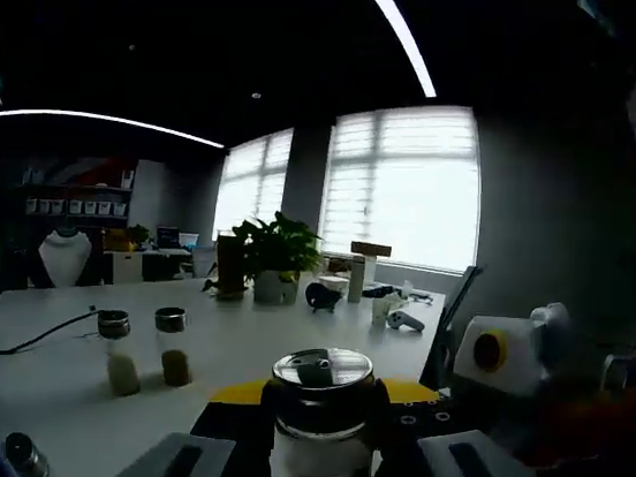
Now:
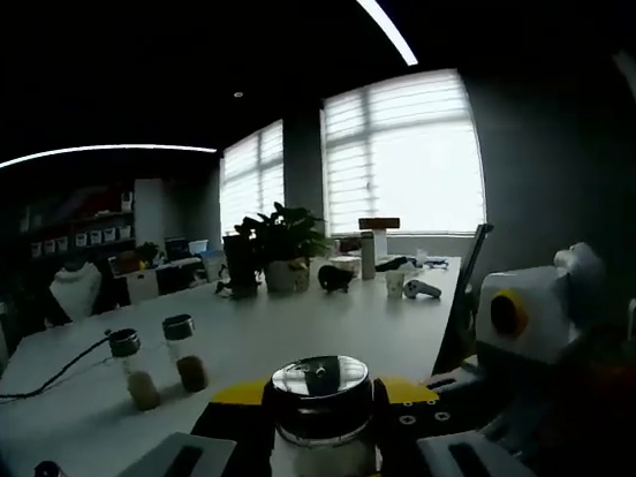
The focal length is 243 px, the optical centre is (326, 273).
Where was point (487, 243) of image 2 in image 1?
[475, 285]
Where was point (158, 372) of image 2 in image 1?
[141, 360]
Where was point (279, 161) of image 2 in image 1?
[282, 170]
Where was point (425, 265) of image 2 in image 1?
[410, 297]
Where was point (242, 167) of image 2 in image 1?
[245, 169]
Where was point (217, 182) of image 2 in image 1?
[218, 179]
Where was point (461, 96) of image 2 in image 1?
[471, 135]
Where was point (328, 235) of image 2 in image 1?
[319, 252]
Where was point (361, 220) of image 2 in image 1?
[353, 243]
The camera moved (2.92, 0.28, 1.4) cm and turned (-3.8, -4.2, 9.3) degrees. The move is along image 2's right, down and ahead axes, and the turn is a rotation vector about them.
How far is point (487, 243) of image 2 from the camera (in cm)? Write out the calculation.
Match in image 1: (475, 285)
Lens distortion: too large to triangulate
Depth by eye ≈ 171.9 cm
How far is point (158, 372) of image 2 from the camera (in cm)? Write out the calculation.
Match in image 1: (141, 360)
Lens distortion: too large to triangulate
Depth by eye ≈ 36.7 cm
